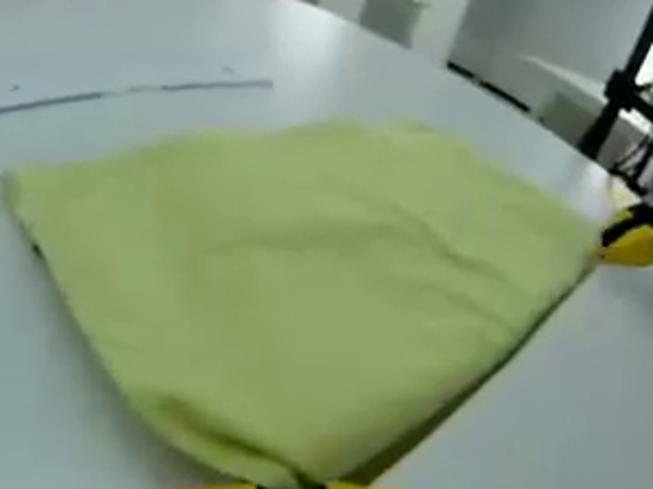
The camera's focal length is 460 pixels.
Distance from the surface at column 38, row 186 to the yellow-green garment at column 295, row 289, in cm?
14.8 cm
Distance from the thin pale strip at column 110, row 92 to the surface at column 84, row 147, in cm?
10.0 cm
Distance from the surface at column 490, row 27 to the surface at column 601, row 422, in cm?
499.9 cm
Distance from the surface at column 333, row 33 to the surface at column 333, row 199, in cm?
55.7 cm
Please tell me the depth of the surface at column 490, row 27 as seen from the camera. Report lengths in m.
4.289 m
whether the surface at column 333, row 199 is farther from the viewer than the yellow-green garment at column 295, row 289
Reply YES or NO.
YES
